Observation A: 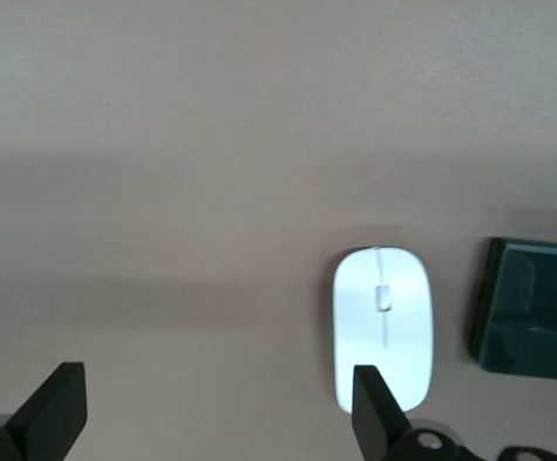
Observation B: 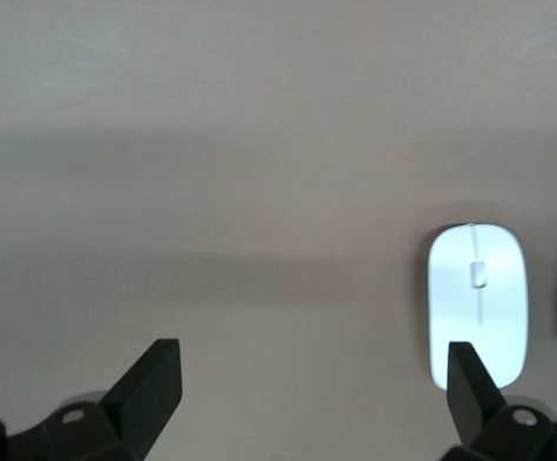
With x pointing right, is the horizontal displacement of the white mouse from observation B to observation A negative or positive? negative
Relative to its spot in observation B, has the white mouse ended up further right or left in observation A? left
